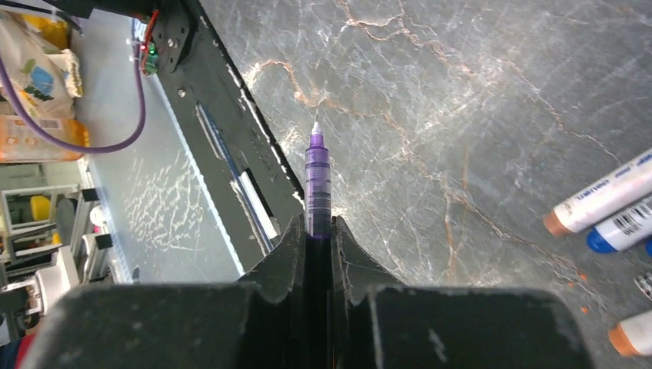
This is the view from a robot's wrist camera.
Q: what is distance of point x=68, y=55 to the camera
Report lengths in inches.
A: Around 25.3 inches.
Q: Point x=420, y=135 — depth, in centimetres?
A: 19.0 centimetres.
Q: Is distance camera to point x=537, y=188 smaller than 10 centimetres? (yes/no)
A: no
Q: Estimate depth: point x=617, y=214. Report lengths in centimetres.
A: Somewhere near 13.2 centimetres.
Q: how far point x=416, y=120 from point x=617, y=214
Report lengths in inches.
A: I'd say 4.0 inches.
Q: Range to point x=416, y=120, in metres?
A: Point x=416, y=120 sits about 0.191 metres away.
